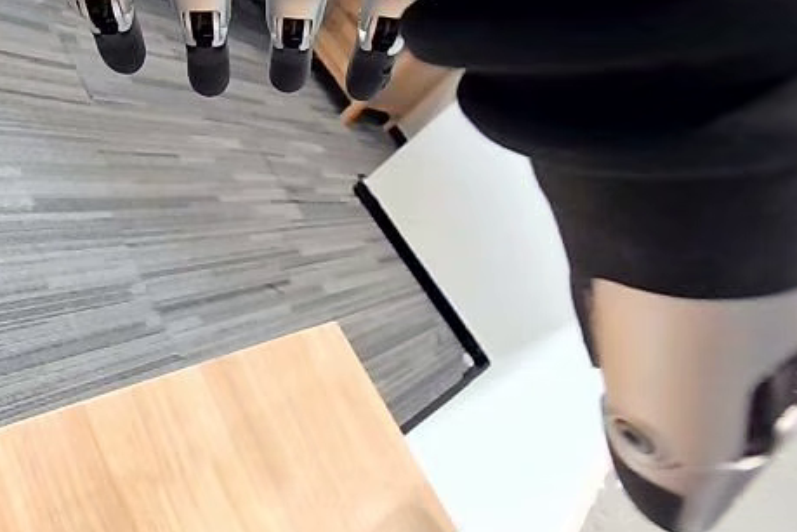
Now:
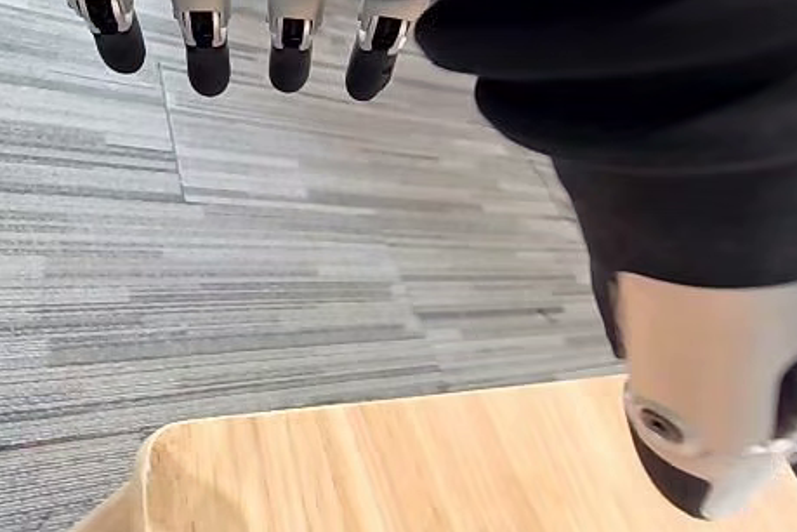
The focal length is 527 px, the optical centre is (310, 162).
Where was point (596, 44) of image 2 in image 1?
on the gripper
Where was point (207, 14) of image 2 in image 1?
on the gripper
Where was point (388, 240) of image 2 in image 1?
[129, 242]
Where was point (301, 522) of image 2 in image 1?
out of view
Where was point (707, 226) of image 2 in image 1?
on the gripper
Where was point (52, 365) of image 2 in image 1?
out of view
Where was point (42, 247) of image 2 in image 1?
out of view
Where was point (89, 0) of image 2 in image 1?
on the gripper
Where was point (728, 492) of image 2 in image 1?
on the gripper
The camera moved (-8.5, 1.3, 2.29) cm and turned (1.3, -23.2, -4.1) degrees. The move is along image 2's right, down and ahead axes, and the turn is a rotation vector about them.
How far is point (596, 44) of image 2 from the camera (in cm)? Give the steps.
In image 1: it moves with the camera, so can't triangulate
Depth by eye ≈ 5.1 cm
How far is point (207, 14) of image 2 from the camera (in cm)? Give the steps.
In image 1: it moves with the camera, so can't triangulate
Depth by eye ≈ 15.7 cm
